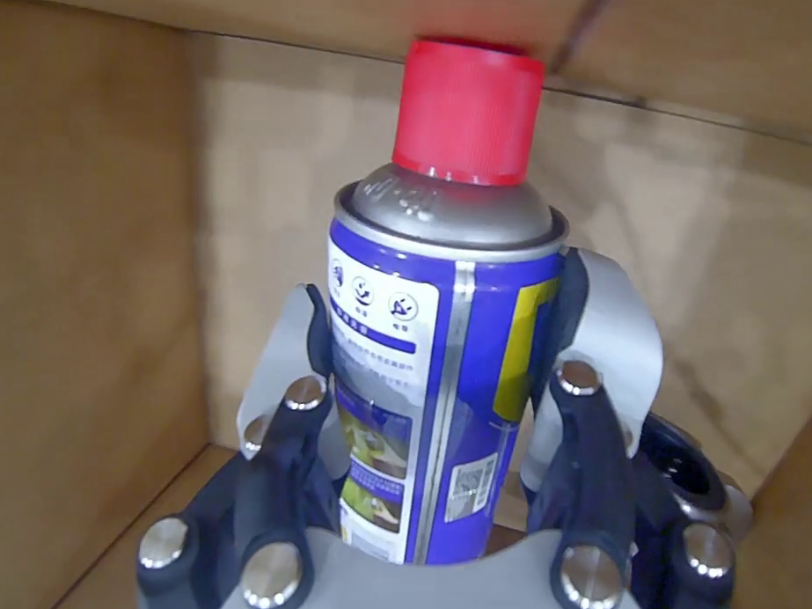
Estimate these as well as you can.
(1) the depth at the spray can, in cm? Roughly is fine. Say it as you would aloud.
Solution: eight centimetres
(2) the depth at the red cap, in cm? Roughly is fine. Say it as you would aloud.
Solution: nine centimetres
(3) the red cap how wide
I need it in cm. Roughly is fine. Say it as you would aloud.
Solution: three centimetres
